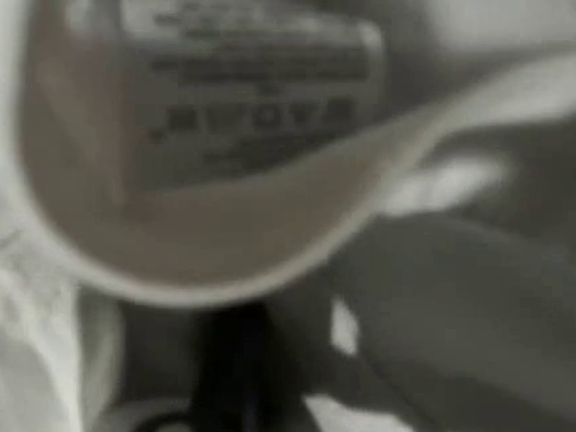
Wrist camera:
If I'm looking through this camera, how far away is the spot at pixel (267, 340)? 14.9 cm
Hey, which is nearer the camera, the spot at pixel (349, 71) or the spot at pixel (214, 293)? the spot at pixel (214, 293)
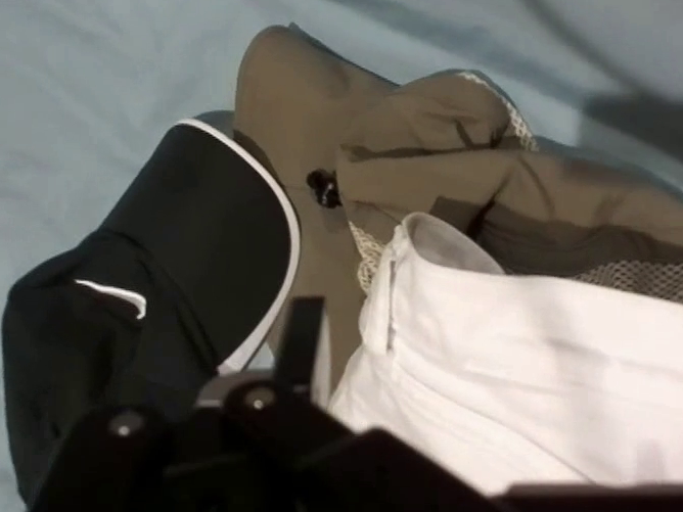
If I'm looking through this camera, how far away is the spot at pixel (427, 30)? 36.5 cm
Hey, which is nearer the camera, the spot at pixel (315, 34) or the spot at pixel (111, 492)? the spot at pixel (111, 492)
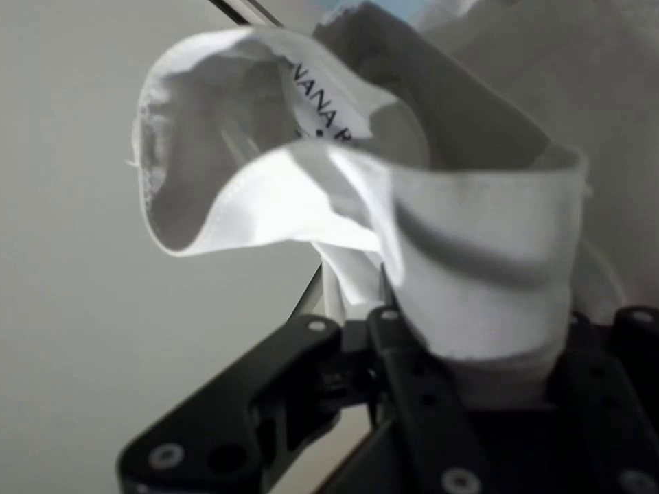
If I'm looking through this camera, how far away is the spot at pixel (397, 475)? 8.0 cm
Hey, which is nearer the camera, the spot at pixel (634, 401) or the spot at pixel (457, 287)? the spot at pixel (634, 401)
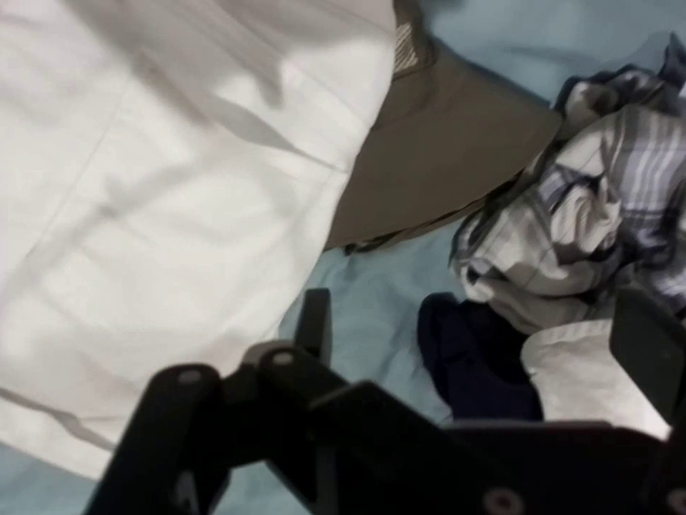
If I'm looking through this camera, how far away is the spot at pixel (196, 202)? 27.5 cm
Hey, which is nearer the camera, the spot at pixel (340, 262) or the spot at pixel (333, 207)? the spot at pixel (333, 207)
